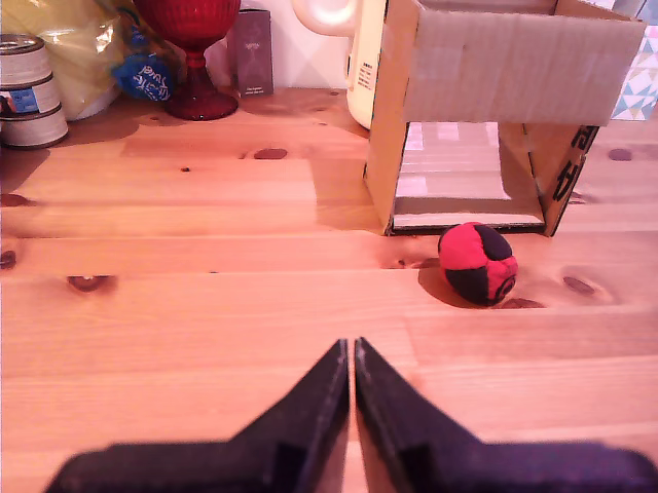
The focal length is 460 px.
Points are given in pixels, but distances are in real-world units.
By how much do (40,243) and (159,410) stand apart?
0.20 m

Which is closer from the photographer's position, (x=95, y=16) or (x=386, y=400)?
(x=386, y=400)

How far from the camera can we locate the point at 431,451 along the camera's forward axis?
55 mm

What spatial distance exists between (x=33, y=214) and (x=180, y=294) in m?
0.18

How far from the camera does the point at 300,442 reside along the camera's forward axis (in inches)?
2.96

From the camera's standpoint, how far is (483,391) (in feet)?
0.91

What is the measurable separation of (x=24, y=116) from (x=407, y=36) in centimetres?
39.3

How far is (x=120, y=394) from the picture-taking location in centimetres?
26.4

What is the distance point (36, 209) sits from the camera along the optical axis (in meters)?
0.41

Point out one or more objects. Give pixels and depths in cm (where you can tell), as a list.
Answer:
- cardboard dice tower (492, 102): 33.0 cm
- wooden table (206, 308): 32.0 cm
- red glass goblet (194, 46)
- footbag (478, 262): 32.0 cm

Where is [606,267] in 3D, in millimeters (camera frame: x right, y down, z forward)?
(217, 14, 369)

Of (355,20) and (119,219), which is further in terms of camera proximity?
(355,20)

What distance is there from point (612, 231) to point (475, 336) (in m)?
0.19

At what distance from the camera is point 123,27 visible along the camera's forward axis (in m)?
0.55

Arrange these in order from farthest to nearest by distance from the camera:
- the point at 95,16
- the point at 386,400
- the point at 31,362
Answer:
the point at 95,16, the point at 31,362, the point at 386,400

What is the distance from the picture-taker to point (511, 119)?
341 millimetres

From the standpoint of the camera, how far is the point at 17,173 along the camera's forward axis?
0.46 metres

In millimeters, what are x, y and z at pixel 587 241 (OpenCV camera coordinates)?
(217, -7, 396)
